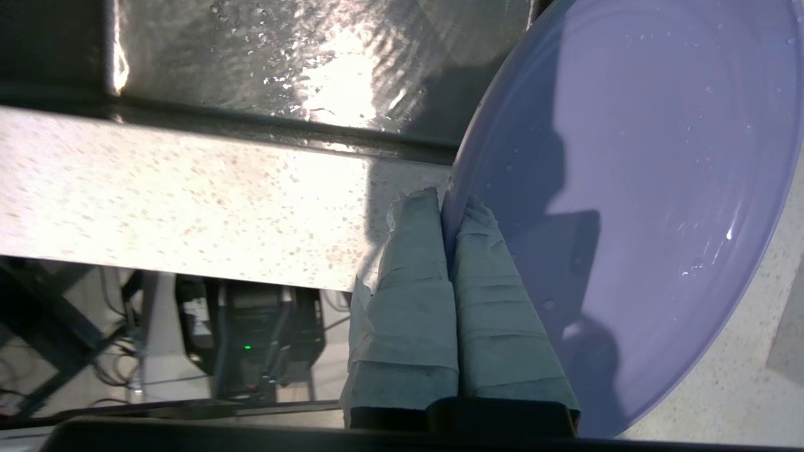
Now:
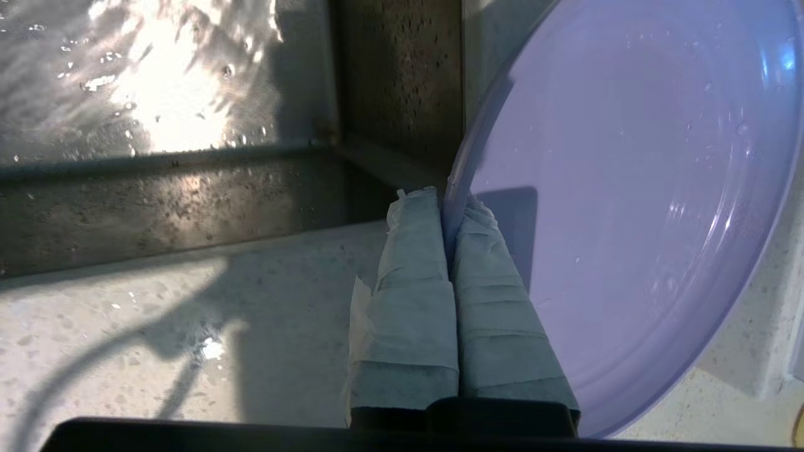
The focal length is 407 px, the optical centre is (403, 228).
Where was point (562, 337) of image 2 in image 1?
[659, 272]
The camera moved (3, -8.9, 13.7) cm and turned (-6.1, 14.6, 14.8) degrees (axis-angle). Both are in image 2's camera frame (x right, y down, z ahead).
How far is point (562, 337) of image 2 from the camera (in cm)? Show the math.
Same point in image 1: (659, 272)
Lens distortion: small
Without the rotation = (659, 272) rotated by (6.1, -14.6, -14.8) degrees = (530, 179)
Parallax in y = 179 - 337 = -158 px
Pixels from centre = 179 - 228 = -49 px
Depth = (focal length · move down - pixels from centre · move ahead) / parallax = (407 · (-8.9) - (-49) · 13.7) / (-158) = (-3622.3 - (-671.3)) / (-158) = -2951 / (-158) = 18.7 cm
